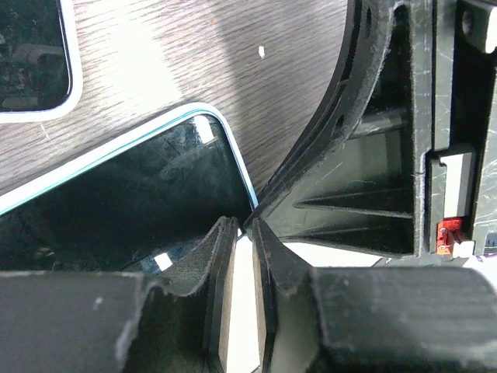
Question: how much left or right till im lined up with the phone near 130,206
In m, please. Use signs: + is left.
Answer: 0.047

